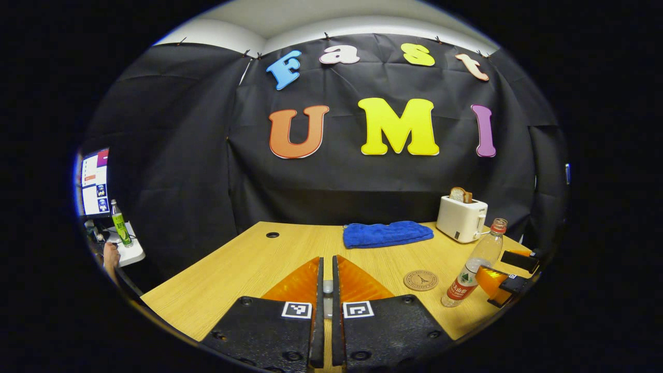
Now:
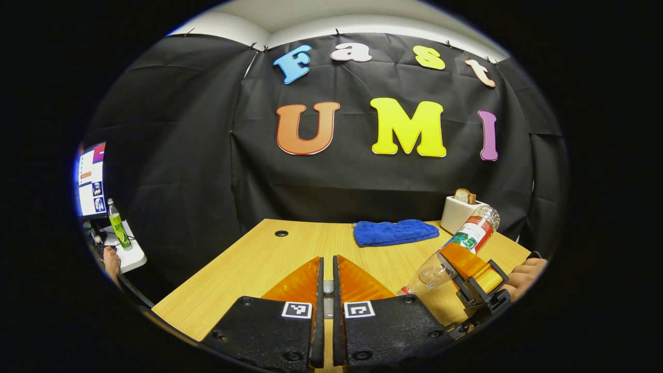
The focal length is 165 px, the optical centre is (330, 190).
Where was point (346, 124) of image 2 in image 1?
[335, 126]
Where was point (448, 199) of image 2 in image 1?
[443, 198]
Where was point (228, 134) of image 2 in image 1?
[225, 140]
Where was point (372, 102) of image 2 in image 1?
[360, 103]
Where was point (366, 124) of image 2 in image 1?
[355, 125]
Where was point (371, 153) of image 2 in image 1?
[361, 154]
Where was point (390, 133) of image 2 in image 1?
[379, 133]
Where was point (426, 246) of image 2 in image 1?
[418, 248]
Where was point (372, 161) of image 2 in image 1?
[362, 163]
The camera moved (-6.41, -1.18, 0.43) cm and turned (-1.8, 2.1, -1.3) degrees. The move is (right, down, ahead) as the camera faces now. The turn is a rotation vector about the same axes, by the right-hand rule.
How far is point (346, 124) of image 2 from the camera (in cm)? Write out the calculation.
Same point in image 1: (335, 126)
Lens distortion: too large to triangulate
Depth ≈ 66.0 cm
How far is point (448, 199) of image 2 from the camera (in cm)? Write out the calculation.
Same point in image 1: (443, 198)
Lens distortion: too large to triangulate
Depth ≈ 56.8 cm
